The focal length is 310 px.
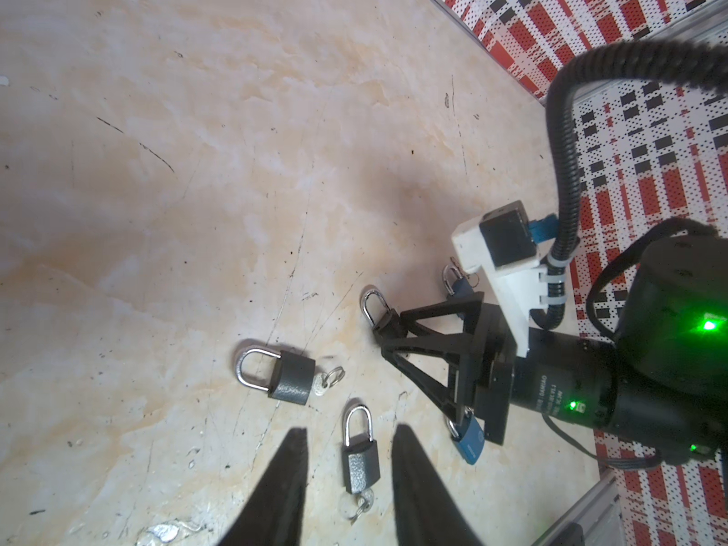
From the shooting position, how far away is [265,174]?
245 mm

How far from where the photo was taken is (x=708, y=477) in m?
0.537

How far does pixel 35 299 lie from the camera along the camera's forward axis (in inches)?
5.95

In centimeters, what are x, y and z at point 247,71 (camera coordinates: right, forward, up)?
(-9.7, 24.7, 15.6)

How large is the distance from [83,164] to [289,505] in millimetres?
210

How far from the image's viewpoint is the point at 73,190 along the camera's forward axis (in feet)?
0.547

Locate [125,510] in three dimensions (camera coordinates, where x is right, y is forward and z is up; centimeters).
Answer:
(-13.1, 16.3, -12.2)

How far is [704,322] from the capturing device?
152 mm

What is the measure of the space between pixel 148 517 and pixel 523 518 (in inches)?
17.10

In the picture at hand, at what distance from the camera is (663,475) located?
57.6 cm

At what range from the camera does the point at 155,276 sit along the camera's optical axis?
0.612 ft

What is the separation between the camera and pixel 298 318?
245 millimetres

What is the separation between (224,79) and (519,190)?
492 millimetres

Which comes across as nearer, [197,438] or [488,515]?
[197,438]

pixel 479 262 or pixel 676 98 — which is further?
pixel 676 98

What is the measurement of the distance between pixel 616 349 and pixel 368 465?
0.638 ft

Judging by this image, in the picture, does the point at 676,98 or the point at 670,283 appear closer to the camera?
the point at 670,283

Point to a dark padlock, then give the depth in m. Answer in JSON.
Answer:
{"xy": [361, 465], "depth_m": 0.249}
